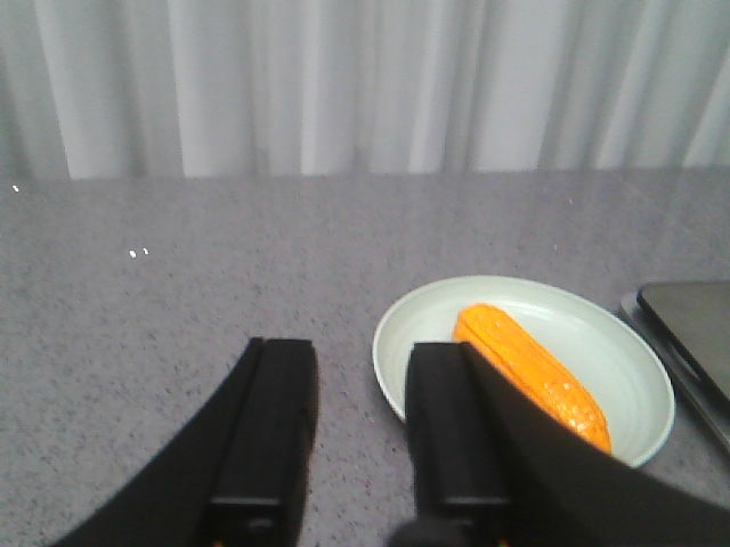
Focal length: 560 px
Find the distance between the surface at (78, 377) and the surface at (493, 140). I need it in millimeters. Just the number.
555
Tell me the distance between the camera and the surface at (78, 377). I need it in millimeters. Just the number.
397
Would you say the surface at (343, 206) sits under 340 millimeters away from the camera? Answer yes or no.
no
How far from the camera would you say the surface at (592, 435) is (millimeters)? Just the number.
329
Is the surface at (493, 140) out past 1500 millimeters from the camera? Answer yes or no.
no
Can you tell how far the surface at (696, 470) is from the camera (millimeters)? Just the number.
341
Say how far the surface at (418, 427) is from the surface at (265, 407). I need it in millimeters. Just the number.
25
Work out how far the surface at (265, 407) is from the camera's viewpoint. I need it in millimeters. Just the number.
90
